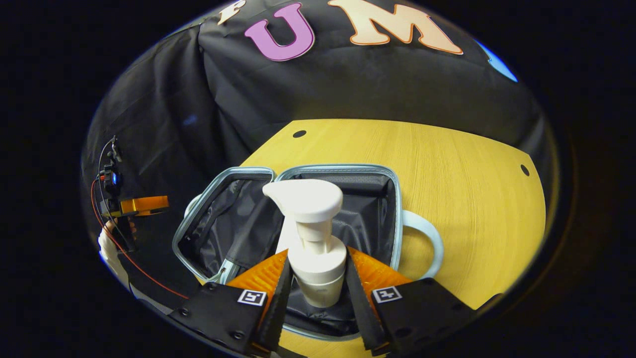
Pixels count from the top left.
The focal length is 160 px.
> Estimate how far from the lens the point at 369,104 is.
478 mm.
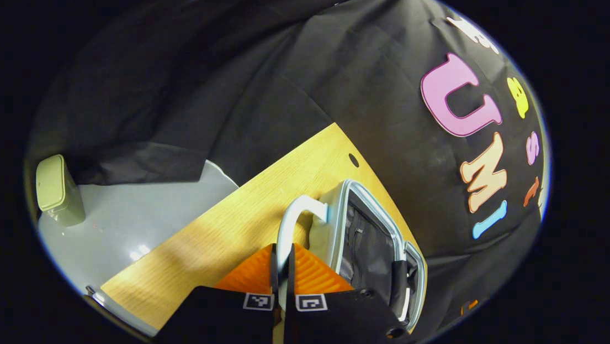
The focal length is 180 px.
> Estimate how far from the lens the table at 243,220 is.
163 mm.
